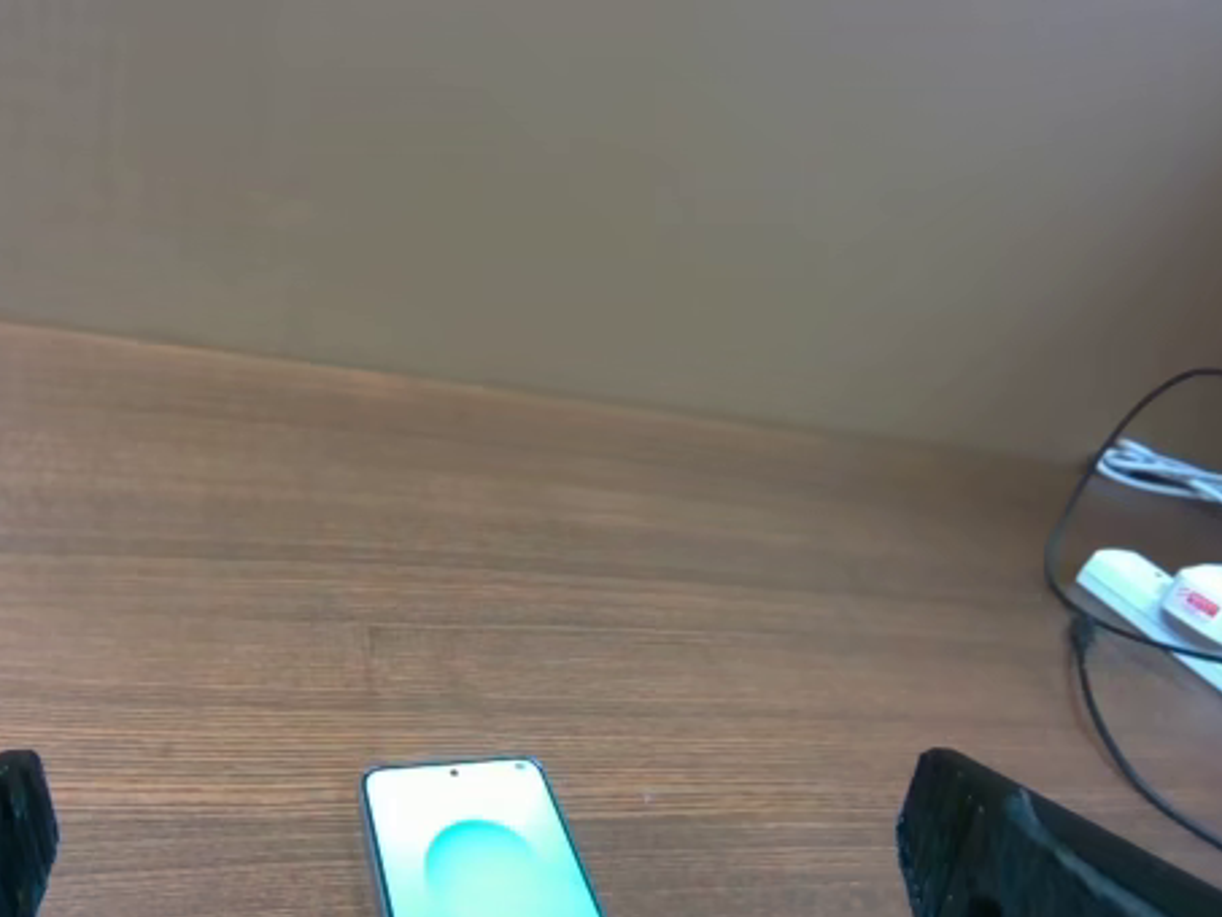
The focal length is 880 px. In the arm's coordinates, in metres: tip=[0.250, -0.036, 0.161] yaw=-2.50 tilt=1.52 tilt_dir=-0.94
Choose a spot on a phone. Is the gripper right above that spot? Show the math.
Phone: pixel (492, 907)
Spot straight below the gripper: below the image
Offset right in the image ≈ 0.044 m
Offset up in the image ≈ 0.108 m
Image right, in the arm's axes = (cos(yaw), sin(yaw)) = (cos(-2.50), sin(-2.50)) = (-0.801, -0.598)
Image up, in the arm's axes = (-sin(yaw), cos(yaw)) = (0.598, -0.801)
Move = offset right * image right + offset up * image up = 0.044 * (-0.801, -0.598) + 0.108 * (0.598, -0.801) = (0.029, -0.113) m
Goal = tip + move = (0.250, -0.036) + (0.029, -0.113) = (0.279, -0.149) m
Length of the move = sqrt(0.029^2 + (-0.113)^2) = 0.117 m
Lined up (within 0.02 m)? 0.117 >= 0.02, so no
